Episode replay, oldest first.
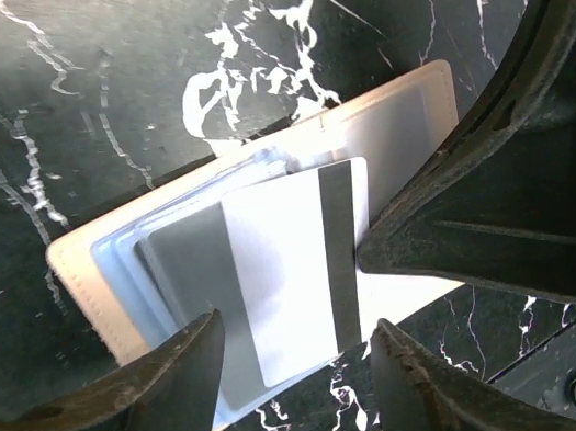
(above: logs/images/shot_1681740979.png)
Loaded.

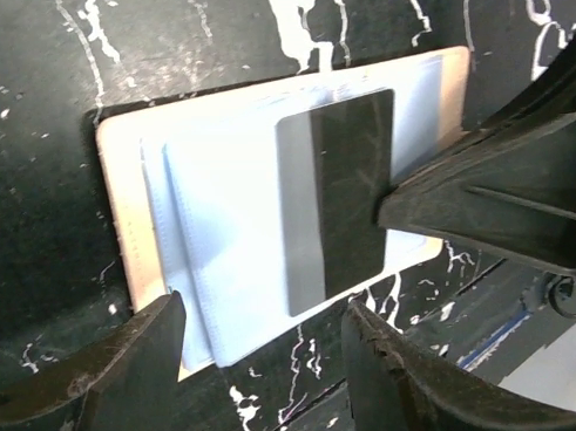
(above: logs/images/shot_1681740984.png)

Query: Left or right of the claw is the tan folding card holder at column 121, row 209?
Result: left
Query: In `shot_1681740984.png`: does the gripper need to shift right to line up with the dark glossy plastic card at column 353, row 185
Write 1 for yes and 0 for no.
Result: 1
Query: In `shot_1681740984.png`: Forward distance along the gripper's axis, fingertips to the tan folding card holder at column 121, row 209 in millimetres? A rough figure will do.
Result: 26
